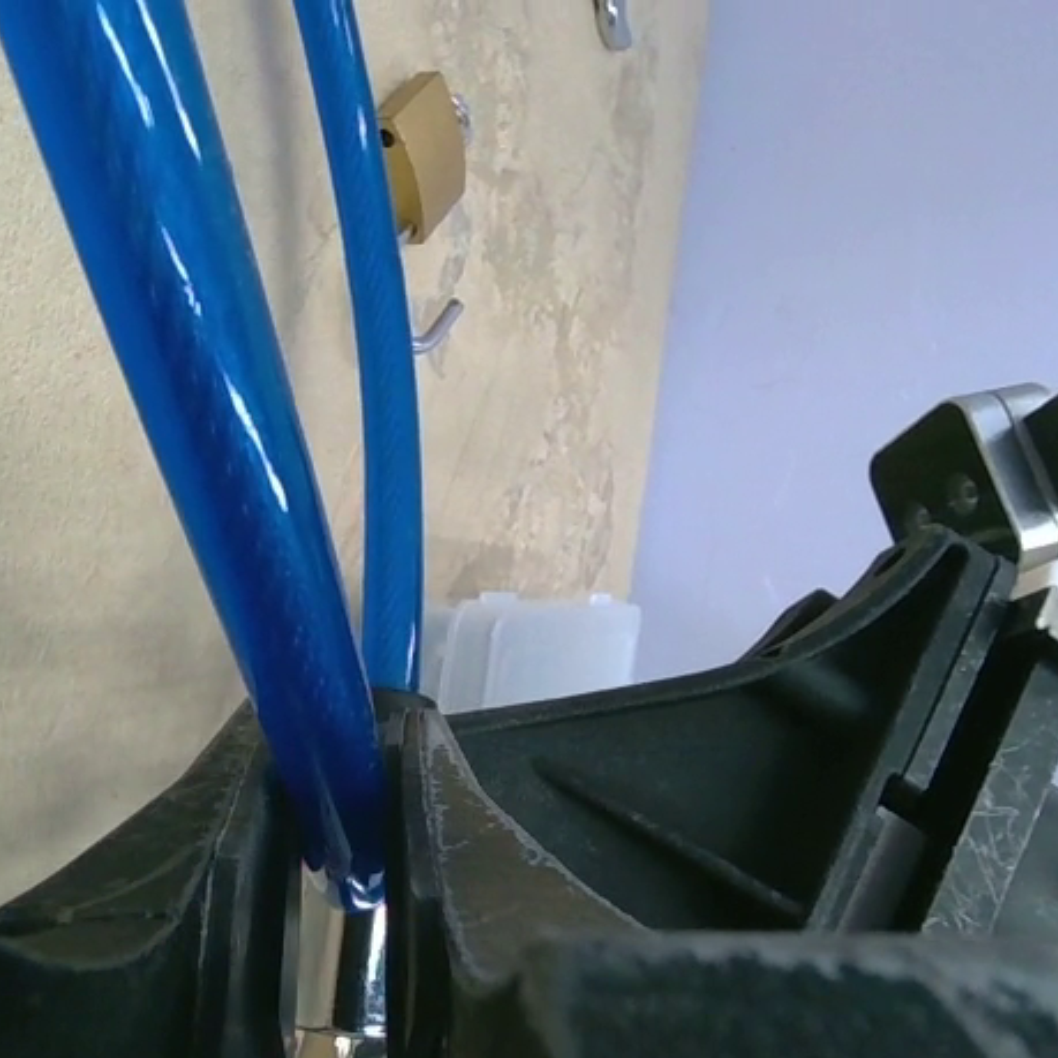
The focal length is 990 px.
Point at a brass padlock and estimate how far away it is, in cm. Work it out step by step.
Pixel: (420, 155)
Edges: (415, 75), (435, 226)
Apparent span = sqrt((435 - 415)**2 + (226 - 75)**2) = 152 px
Real span ~ 4.0 cm
Distance = focal length * real span / apparent span = 990 * 4.0 / 152 = 26.1 cm
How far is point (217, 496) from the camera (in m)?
0.079
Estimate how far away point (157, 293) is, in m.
0.068
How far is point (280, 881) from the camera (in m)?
0.103
